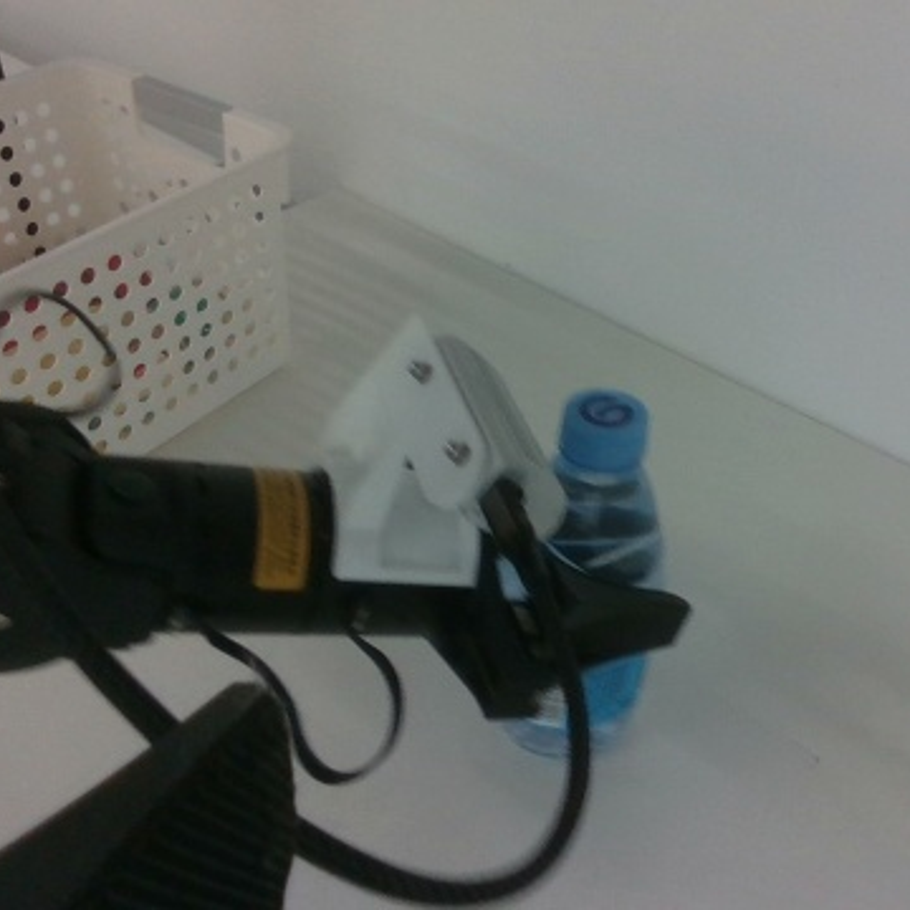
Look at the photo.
What is the depth gap between the gripper fingertips and the bottle at 595,542, along the approach direction only (centimetres)? -> Approx. 25.4 cm
